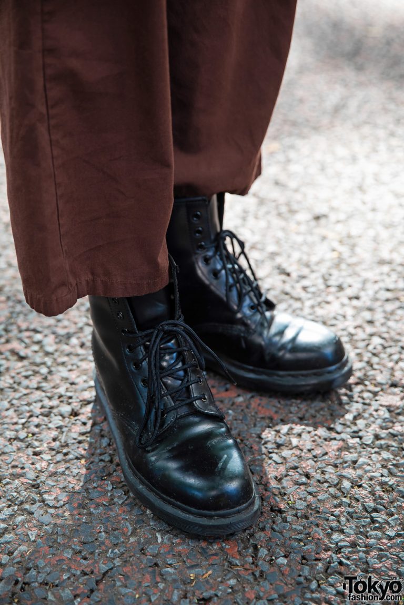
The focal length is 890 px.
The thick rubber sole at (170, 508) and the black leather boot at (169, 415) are 9.1 cm apart.
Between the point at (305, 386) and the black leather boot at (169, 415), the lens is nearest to the black leather boot at (169, 415).
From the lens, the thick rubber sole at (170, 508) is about 85.6 cm away.
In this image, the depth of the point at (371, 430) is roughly 99.9 cm.
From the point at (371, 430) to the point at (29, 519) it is 38.4 cm.
